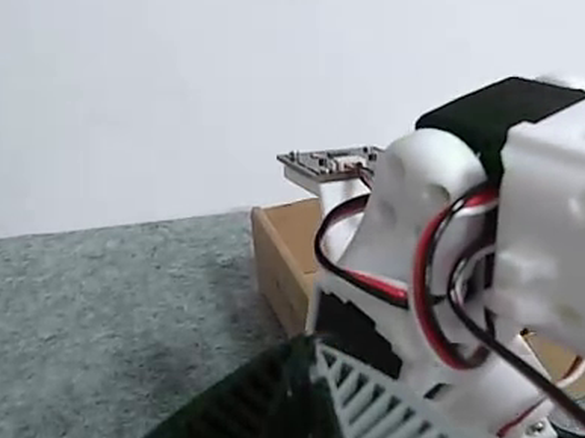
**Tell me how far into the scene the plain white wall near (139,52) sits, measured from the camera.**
0.434 metres

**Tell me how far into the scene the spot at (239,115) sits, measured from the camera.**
0.459 metres

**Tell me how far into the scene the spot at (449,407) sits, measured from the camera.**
0.165 metres

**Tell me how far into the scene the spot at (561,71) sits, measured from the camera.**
0.476 metres

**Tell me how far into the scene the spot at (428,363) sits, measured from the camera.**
0.156 metres

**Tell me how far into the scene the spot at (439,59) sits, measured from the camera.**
0.460 metres

